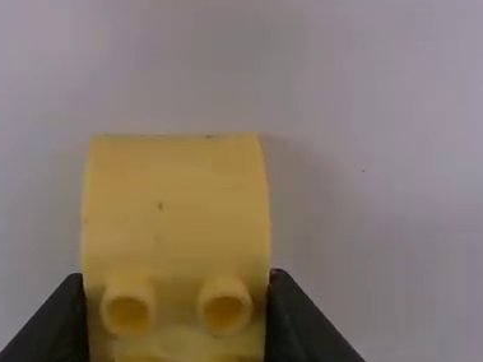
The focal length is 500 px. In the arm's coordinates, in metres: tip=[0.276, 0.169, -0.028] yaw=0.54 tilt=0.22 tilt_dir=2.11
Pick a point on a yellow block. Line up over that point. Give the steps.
Yellow block: at (173, 218)
Where the gripper would land: (176, 300)
Gap right in the image ~ 0.000 m
Gap up in the image ~ 0.021 m
Image right, in the arm's axes = (cos(yaw), sin(yaw)) = (cos(0.54), sin(0.54)) = (0.858, 0.514)
Image up, in the arm's axes = (-sin(yaw), cos(yaw)) = (-0.514, 0.858)
Move = gap right * image right + gap up * image up = 0.000 * (0.858, 0.514) + 0.021 * (-0.514, 0.858) = (-0.011, 0.018) m
New position = tip + move = (0.276, 0.169) + (-0.011, 0.018) = (0.265, 0.187) m
Length of the move = sqrt((-0.011)**2 + 0.018**2) = 0.021 m
Lined up before the move (within 0.02 m)? 0.021 >= 0.02, so no
